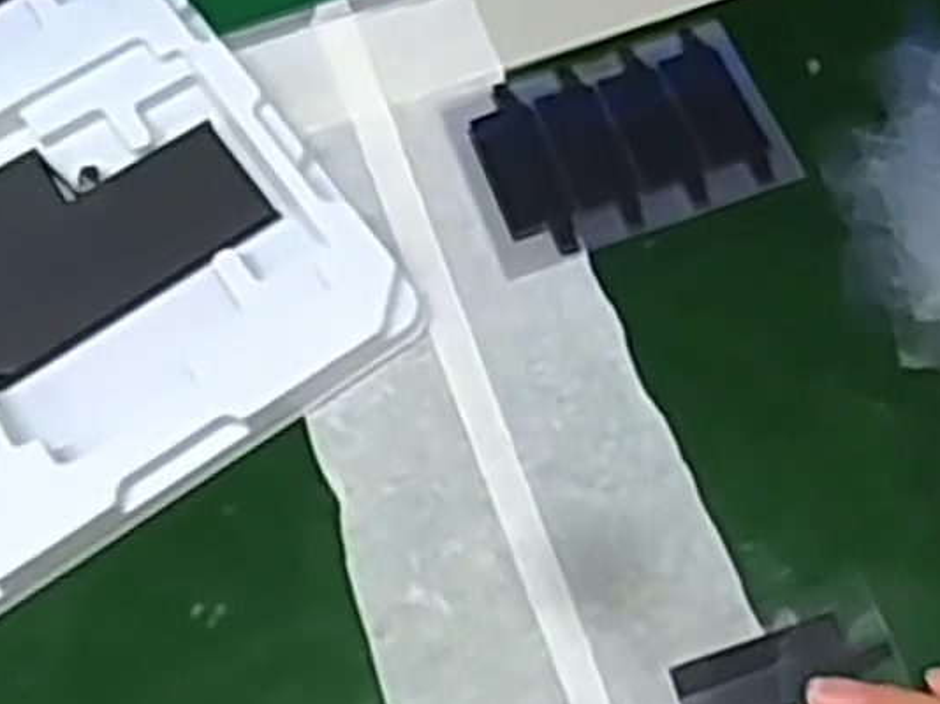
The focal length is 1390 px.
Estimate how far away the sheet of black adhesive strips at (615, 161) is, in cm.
42.6
